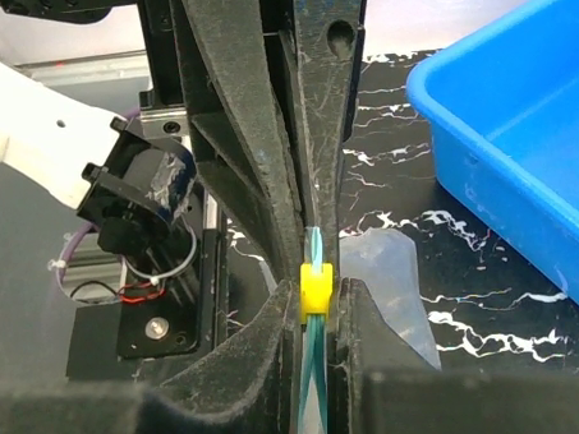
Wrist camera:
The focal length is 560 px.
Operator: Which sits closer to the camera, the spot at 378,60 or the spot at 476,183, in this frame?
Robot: spot at 476,183
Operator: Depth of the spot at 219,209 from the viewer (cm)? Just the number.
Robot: 55.6
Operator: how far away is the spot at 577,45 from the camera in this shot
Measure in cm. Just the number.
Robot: 56.8
